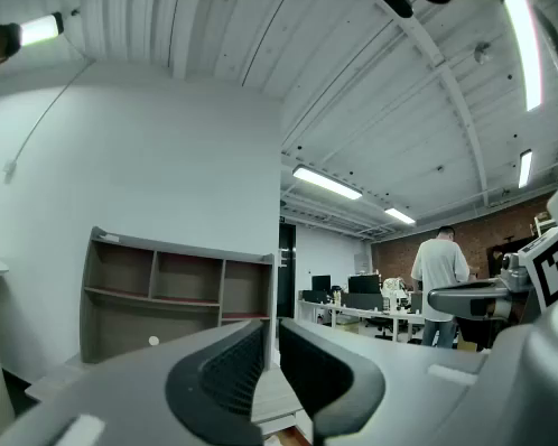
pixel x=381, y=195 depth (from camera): 3302 mm
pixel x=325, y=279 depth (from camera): 3344 mm
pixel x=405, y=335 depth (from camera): 2537 mm
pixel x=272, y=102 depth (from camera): 1504 mm
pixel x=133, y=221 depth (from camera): 684 mm
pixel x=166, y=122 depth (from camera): 917 mm
